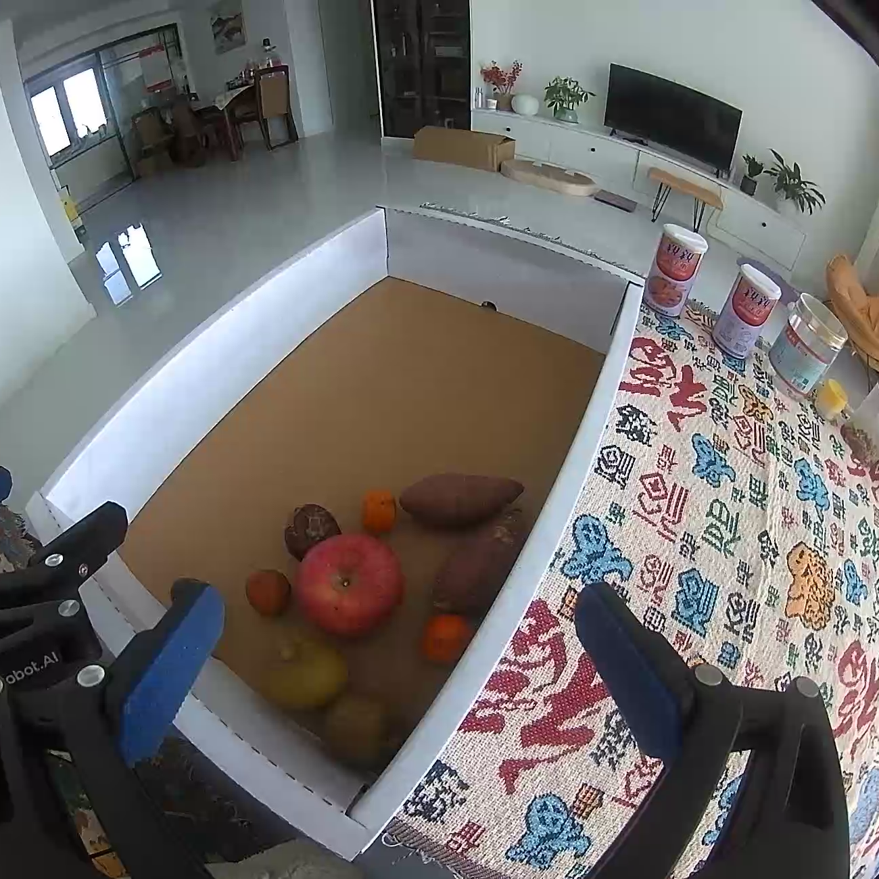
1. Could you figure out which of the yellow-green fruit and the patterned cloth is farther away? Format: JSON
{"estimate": "patterned cloth"}
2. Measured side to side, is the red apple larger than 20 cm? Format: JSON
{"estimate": false}
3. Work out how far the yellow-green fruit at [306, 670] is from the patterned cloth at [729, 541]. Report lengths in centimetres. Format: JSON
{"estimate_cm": 36.2}
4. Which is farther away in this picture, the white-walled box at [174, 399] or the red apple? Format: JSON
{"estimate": "white-walled box"}
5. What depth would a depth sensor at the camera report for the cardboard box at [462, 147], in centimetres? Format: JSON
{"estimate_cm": 215.2}
